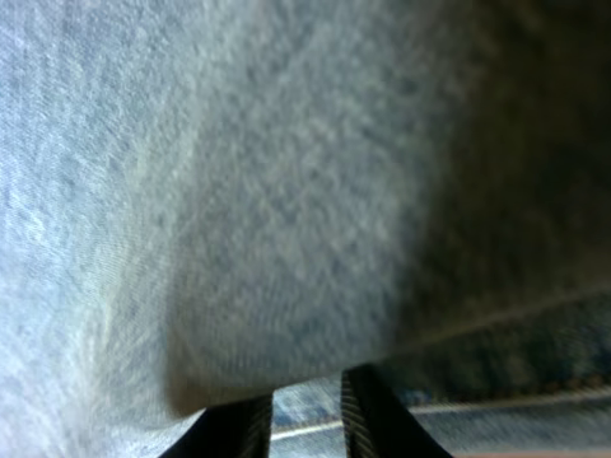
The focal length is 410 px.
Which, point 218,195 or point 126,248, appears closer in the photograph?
point 218,195

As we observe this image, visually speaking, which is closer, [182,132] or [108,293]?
[182,132]

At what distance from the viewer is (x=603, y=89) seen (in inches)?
1.74

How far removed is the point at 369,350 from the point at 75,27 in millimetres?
78

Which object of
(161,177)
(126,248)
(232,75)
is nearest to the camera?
(232,75)

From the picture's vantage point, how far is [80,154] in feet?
0.293

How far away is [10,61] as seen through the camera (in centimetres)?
8.0

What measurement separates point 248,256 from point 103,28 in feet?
0.153

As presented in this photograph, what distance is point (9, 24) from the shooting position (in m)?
0.074

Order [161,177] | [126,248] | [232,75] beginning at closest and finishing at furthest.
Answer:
1. [232,75]
2. [161,177]
3. [126,248]

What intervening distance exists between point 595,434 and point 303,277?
57 mm

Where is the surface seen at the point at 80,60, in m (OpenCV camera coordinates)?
(-0.040, -0.030, 0.072)

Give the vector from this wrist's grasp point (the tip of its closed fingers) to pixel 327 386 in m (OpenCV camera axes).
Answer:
(0.006, 0.004, 0.006)

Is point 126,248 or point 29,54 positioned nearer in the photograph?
point 29,54

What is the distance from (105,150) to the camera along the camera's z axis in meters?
0.085

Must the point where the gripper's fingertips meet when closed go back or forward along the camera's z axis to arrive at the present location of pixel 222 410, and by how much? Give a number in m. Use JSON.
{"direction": "back", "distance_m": 0.028}

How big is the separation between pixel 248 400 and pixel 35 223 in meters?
0.087

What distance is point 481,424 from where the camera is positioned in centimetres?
8.2

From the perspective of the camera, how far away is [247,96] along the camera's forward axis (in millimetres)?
63

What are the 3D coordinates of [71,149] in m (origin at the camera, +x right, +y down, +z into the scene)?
(-0.051, -0.017, 0.089)

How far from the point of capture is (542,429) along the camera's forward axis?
75mm

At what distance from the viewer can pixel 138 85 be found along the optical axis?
0.070 m

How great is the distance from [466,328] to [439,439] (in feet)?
0.116

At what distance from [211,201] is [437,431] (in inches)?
2.69

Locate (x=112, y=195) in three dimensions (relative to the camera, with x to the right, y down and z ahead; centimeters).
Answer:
(-4.4, -0.8, 9.3)

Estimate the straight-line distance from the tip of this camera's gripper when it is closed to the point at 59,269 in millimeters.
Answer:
87

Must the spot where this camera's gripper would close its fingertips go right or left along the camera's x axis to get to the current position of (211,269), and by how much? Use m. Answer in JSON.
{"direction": "left", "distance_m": 0.020}
